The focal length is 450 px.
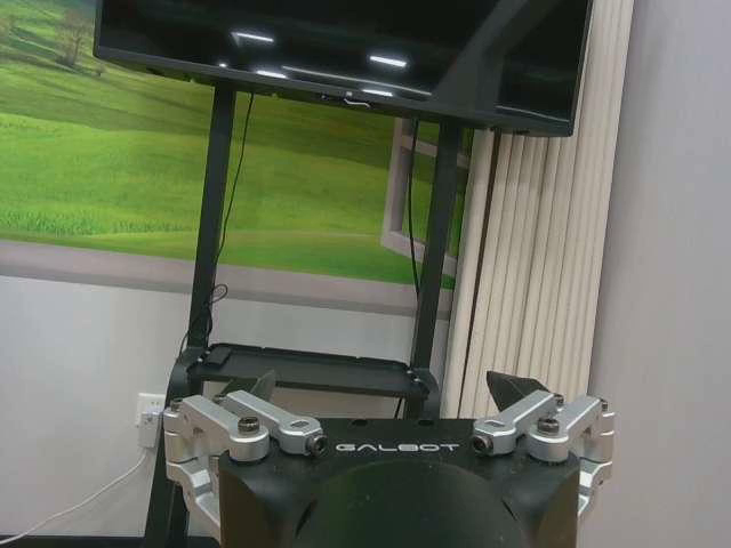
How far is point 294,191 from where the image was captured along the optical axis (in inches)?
44.30

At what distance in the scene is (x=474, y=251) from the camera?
1091mm

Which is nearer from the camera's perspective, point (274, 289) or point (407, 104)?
point (407, 104)

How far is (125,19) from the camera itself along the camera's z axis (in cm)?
82.2

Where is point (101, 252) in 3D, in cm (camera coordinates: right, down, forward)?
(-62.4, -5.9, 106.4)

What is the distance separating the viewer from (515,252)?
108.4 centimetres

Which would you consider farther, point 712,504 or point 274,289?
point 274,289

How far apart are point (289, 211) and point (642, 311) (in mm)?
876

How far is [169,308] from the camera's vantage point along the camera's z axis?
1.10 metres

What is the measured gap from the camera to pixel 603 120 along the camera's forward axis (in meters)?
1.09

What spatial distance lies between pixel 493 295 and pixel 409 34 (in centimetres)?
61.1

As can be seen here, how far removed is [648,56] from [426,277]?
2.540ft

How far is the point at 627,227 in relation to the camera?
3.602 feet

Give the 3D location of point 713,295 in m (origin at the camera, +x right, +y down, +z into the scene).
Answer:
(0.697, 0.035, 0.873)

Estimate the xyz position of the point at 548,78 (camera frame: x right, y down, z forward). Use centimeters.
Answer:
(39.9, -42.3, 93.8)

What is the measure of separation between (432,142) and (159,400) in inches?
37.30

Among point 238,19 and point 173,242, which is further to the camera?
point 173,242

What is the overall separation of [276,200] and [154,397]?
1.904 ft

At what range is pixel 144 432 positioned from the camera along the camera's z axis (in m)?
1.09

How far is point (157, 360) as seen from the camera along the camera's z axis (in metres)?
1.11

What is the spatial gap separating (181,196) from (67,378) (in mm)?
522
